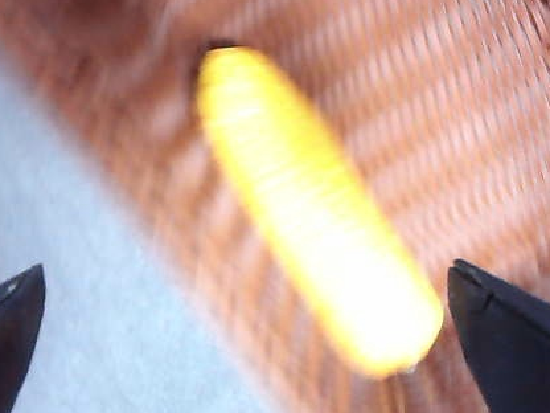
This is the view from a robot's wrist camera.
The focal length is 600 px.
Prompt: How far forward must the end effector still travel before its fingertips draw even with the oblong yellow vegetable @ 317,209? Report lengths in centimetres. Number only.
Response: 13.8

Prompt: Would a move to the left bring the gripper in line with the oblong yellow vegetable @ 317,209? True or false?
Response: False

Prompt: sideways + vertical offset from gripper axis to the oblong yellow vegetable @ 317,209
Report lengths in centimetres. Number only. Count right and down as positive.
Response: (3.2, 4.6)

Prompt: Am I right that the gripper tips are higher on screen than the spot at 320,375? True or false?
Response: True

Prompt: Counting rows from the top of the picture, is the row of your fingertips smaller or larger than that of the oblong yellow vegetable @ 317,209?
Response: Larger

